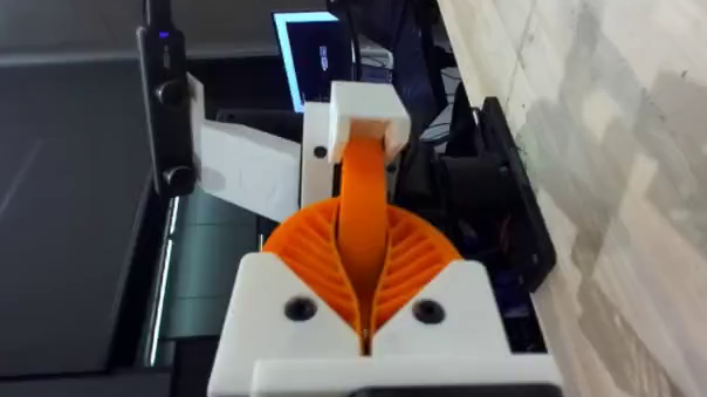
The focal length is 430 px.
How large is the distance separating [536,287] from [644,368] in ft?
0.42

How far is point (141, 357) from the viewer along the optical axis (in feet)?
8.26

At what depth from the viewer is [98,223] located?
2.72m

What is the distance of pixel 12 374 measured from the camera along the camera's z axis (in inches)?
84.97

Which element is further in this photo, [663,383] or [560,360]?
[560,360]

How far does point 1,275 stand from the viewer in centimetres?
248.2

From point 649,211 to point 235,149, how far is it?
257 millimetres

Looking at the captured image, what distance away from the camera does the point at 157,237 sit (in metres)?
3.01

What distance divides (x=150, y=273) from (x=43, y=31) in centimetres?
213.0

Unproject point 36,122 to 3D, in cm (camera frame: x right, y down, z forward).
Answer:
(-234.7, -56.5, 315.2)

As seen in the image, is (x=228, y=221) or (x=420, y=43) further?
(x=228, y=221)

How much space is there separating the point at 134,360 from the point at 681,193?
2783 millimetres

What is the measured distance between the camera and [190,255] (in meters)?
3.39

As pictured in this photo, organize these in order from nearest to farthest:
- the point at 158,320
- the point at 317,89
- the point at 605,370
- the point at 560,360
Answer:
the point at 605,370
the point at 560,360
the point at 317,89
the point at 158,320

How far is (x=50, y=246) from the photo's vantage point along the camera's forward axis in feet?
8.55

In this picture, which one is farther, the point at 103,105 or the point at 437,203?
the point at 103,105

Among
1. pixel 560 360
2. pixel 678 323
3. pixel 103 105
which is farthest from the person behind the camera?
pixel 103 105

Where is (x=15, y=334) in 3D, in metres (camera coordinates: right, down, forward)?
(-1.807, 0.728, 2.280)

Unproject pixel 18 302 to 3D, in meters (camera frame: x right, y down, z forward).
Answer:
(-1.881, 0.585, 2.389)

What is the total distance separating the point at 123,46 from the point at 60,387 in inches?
100.95

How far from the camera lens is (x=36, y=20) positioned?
321.7 cm

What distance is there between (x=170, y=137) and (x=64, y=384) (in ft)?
7.81

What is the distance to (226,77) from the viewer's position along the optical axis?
11.976 ft
